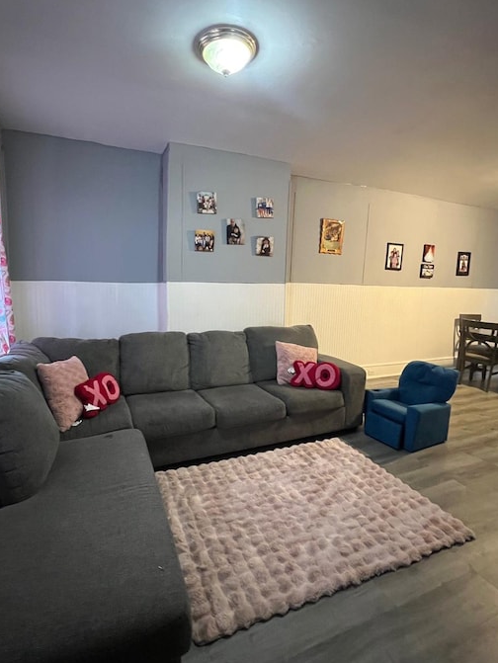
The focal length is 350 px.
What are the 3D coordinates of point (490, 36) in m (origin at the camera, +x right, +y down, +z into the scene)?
(1.09, -1.35, 1.62)

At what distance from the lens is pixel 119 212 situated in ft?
10.4

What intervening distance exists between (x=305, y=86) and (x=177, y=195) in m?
1.44

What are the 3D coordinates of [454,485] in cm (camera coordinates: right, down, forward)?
(133, 101, 240)

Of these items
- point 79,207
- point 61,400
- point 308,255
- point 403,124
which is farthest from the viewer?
point 308,255

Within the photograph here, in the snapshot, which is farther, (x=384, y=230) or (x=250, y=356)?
(x=384, y=230)

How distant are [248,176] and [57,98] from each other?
1.70 meters

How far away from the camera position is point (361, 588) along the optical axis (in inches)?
61.9

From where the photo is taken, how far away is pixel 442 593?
1.58 metres

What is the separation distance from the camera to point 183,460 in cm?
245

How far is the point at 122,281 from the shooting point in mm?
3288

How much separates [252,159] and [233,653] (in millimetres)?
3493

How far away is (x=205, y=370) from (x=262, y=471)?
957mm

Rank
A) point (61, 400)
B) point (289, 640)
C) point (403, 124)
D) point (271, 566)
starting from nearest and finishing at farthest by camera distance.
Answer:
point (289, 640), point (271, 566), point (61, 400), point (403, 124)

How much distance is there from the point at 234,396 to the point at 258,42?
2.18 meters

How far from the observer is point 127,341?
9.06ft

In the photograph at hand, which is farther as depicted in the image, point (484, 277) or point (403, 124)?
point (484, 277)

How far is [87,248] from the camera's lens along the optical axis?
3.10m

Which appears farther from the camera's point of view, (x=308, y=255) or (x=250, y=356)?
(x=308, y=255)

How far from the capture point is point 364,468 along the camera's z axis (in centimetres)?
249

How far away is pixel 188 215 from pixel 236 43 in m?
1.63

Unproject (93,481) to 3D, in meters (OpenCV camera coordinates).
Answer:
(-0.68, 0.65, 1.47)

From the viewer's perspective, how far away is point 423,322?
5.21 m
